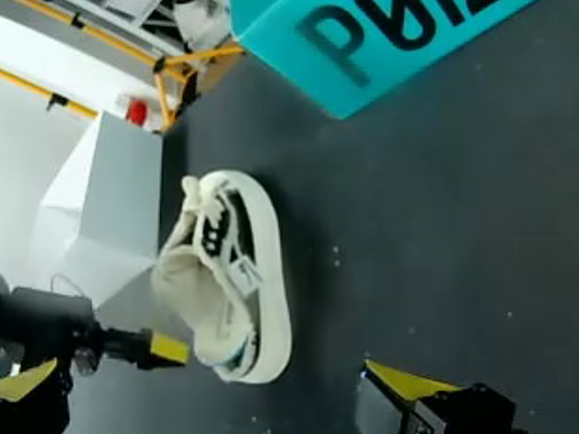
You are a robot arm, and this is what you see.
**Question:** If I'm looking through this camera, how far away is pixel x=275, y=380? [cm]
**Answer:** 36.8 centimeters

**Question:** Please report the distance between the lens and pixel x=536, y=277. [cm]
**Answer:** 24.2 centimeters

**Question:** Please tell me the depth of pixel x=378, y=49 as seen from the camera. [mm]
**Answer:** 349 millimeters

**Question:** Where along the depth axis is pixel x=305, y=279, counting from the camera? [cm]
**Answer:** 39.2 centimeters

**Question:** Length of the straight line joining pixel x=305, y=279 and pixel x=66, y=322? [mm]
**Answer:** 231 millimeters

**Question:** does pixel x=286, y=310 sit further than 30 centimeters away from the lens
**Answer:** yep

